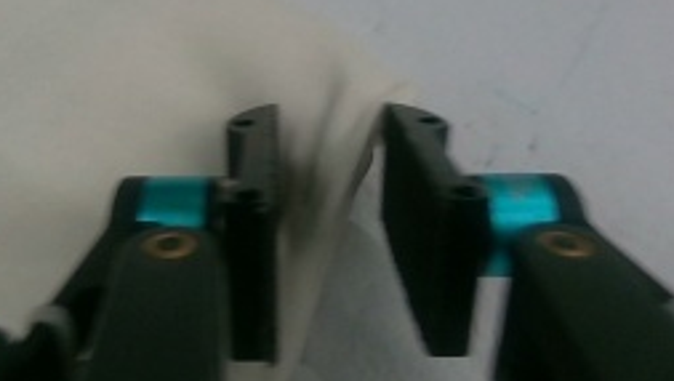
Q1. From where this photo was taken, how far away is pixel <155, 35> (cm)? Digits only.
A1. 11.0

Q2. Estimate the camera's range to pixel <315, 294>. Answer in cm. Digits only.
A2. 10.6

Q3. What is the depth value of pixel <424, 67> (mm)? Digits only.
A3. 130

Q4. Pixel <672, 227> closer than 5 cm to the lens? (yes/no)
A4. No

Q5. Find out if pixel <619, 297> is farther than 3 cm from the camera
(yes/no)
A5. Yes

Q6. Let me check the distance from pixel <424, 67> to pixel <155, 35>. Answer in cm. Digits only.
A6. 5.9

